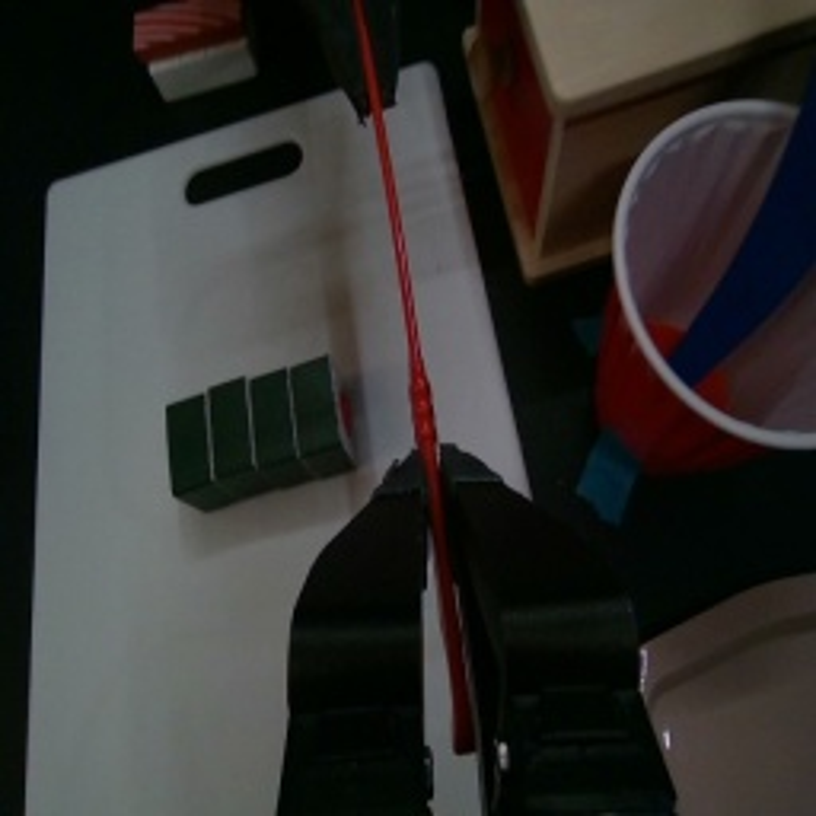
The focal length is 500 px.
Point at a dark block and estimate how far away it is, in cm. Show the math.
Pixel: (189, 438)
Endpoints: (169, 462), (209, 452)
Size in the image = sqrt((209 - 169)^2 + (462 - 452)^2) = 41 px
True size ≈ 1.9 cm
Depth = focal length * true size / size in the image = 500 * 1.9 / 41 = 23.2 cm
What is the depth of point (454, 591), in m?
0.114
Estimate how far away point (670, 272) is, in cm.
21.2
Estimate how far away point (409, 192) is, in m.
0.275
